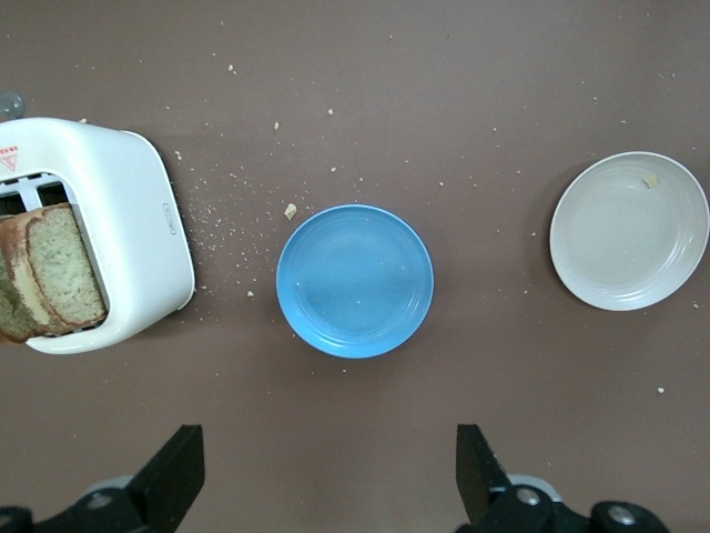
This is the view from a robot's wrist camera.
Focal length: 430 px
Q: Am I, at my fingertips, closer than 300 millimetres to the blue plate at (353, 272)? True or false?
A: False
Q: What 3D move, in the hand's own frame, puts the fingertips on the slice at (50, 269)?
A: 263 millimetres left, 45 millimetres up, 217 millimetres forward
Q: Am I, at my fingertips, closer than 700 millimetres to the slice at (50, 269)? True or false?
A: True
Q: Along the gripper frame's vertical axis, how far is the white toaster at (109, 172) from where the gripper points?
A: 135 millimetres up
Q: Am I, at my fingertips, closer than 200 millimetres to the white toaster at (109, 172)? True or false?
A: False
